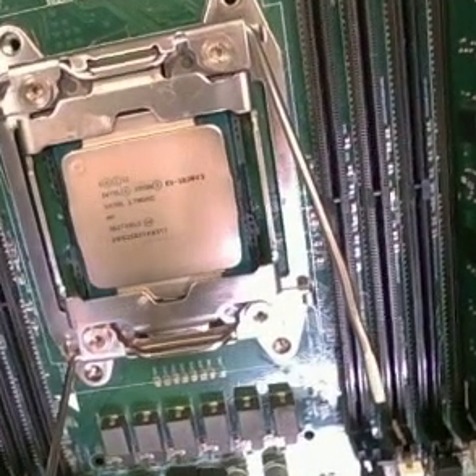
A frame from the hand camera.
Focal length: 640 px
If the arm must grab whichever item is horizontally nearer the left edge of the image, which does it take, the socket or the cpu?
the socket
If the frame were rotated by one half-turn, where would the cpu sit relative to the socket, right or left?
left
